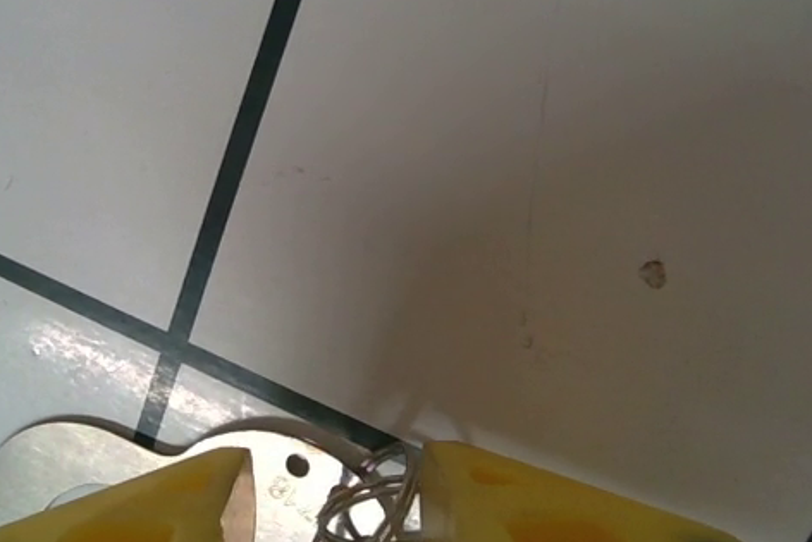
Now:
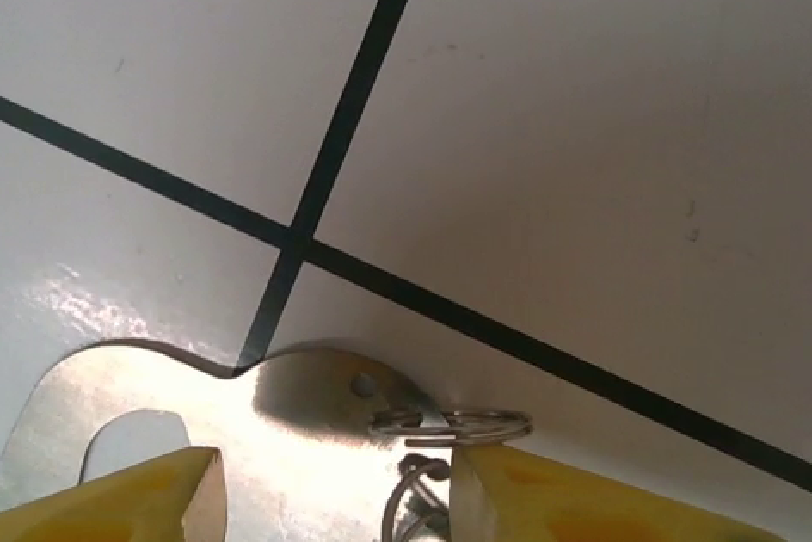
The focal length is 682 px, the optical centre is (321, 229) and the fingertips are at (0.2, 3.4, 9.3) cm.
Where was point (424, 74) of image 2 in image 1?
[276, 196]
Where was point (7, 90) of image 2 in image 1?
out of view
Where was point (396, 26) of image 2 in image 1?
[250, 150]
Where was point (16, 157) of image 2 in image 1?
out of view
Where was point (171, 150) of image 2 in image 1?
[56, 260]
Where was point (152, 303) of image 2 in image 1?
[53, 396]
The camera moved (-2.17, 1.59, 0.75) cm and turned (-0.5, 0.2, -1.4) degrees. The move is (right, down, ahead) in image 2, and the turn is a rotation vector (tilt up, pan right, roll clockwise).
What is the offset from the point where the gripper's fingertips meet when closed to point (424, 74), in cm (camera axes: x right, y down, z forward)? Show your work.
In image 1: (276, 196)
Lens distortion: small
With the camera's turn undone = (276, 196) rotated by (0.5, -0.2, 1.4) degrees = (274, 189)
Parallax in x = 274 - 424 = -150 px
Pixels from centre = 274 - 321 = -47 px
Depth = (focal length * move right - pixels from centre * move ahead) / parallax = (682 * (-2.17) - (-47) * 0.75) / (-150) = (-1479.94 - (-35.25)) / (-150) = -1444.69 / (-150) = 9.6 cm
Right of the camera = (x - centre x) * depth / focal length = (424 - 321) * 9.6 / 682 = 1.4 cm
Down from the camera = (y - centre y) * depth / focal length = (74 - 229) * 9.6 / 682 = -2.2 cm
From the fingertips = (right, down, depth) - fingertips = (1.4, -2.2, 9.6) - (0.2, 3.4, 9.3) = (1.2, -5.6, 0.3) cm
Is that point where the fingertips would close? no
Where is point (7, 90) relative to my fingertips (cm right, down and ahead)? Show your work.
In image 1: out of view, so can't triangulate
Depth ~ 11.3 cm
Right of the camera = (x - centre x) * depth / focal length = (7 - 321) * 11.3 / 682 = -5.2 cm
Down from the camera = (y - centre y) * depth / focal length = (90 - 229) * 11.3 / 682 = -2.3 cm
From the fingertips = (right, down, depth) - fingertips = (-5.2, -2.3, 11.3) - (0.2, 3.4, 9.3) = (-5.4, -5.7, 2.0) cm
Is that point where the fingertips would close? no
